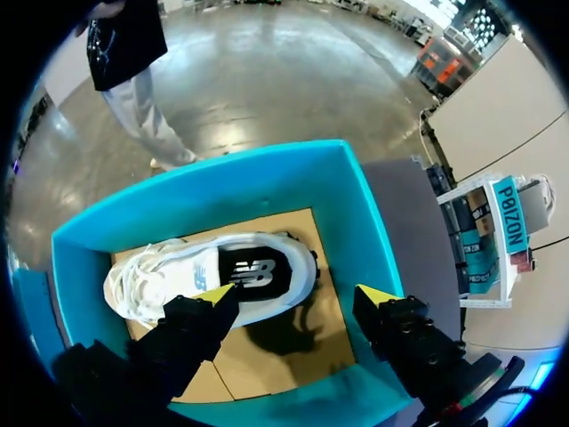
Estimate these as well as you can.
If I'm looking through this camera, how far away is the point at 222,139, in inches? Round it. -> 46 inches, roughly.
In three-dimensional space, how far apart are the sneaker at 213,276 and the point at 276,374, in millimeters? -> Looks like 200 millimeters.
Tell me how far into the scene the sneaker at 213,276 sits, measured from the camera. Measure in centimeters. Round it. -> I'd estimate 14 centimeters.
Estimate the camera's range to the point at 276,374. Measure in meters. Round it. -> Close to 0.21 meters.
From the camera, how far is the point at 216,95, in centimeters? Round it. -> 128 centimeters from the camera.
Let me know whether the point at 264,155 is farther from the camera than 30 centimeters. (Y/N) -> N.
